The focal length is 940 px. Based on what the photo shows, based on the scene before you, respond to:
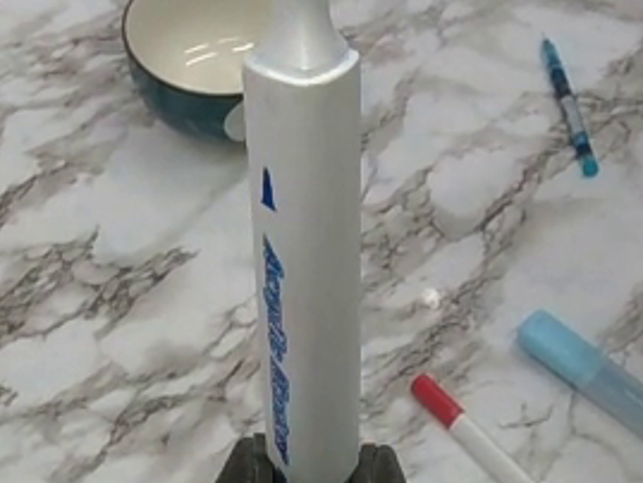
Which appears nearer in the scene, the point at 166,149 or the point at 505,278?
the point at 505,278

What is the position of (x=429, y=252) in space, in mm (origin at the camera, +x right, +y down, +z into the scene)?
(62, 7, 536)

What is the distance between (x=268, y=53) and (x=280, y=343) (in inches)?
1.39

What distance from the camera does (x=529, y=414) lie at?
0.475 metres

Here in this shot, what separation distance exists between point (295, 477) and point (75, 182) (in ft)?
1.501

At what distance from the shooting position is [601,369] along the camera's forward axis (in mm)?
474

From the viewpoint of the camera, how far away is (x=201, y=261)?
1.719 feet

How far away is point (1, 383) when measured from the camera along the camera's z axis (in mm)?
472

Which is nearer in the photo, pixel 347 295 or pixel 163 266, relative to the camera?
pixel 347 295

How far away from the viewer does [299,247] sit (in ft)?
0.358

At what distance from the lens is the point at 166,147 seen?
0.573 meters

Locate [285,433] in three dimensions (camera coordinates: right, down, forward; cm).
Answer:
(-0.5, 2.5, 12.2)

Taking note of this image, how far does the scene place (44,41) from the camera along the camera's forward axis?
0.622 metres

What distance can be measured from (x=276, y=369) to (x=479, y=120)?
0.502m

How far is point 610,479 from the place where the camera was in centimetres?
45.5

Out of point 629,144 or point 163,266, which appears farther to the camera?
point 629,144

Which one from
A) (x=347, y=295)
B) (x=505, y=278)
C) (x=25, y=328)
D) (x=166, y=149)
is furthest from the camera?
(x=166, y=149)

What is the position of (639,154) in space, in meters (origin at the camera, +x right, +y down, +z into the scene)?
(0.201, -0.054, 0.591)

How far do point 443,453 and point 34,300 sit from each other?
0.754 feet

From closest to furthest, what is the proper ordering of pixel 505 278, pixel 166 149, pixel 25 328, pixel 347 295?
1. pixel 347 295
2. pixel 25 328
3. pixel 505 278
4. pixel 166 149

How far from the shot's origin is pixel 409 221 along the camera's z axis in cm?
54.9

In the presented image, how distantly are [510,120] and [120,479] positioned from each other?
12.93 inches

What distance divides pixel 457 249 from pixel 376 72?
14.6cm
